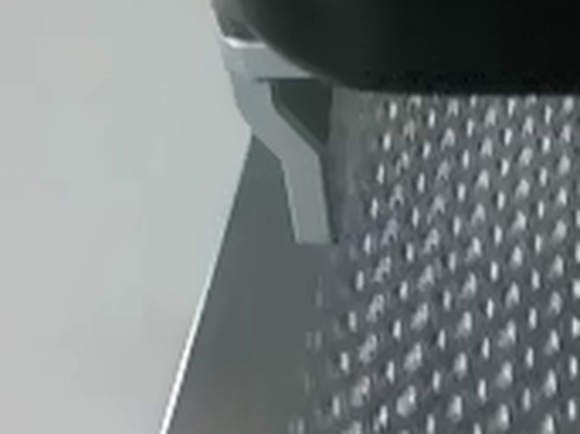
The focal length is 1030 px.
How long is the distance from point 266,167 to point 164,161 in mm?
50

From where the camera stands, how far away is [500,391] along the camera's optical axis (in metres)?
0.437

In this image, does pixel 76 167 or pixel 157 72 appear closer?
pixel 76 167

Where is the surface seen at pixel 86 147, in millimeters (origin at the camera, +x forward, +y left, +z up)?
(504, 95, 33)

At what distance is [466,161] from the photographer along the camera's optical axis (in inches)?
19.76

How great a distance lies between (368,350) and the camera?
1.454ft

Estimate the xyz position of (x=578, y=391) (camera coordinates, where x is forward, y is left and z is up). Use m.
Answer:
(0.439, -0.125, -0.076)

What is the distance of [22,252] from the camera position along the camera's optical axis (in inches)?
18.48

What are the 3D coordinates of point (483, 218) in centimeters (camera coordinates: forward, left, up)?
(48.4, -9.1, -0.1)

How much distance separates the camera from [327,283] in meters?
0.460

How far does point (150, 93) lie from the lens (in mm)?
525

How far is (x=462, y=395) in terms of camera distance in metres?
0.435

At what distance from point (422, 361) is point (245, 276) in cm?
8.5

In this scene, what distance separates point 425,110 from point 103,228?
166mm

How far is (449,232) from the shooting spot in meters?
0.478

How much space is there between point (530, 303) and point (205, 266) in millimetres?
148

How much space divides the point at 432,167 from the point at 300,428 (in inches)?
5.80

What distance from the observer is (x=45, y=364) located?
441 millimetres

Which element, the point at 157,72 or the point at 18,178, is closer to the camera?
the point at 18,178
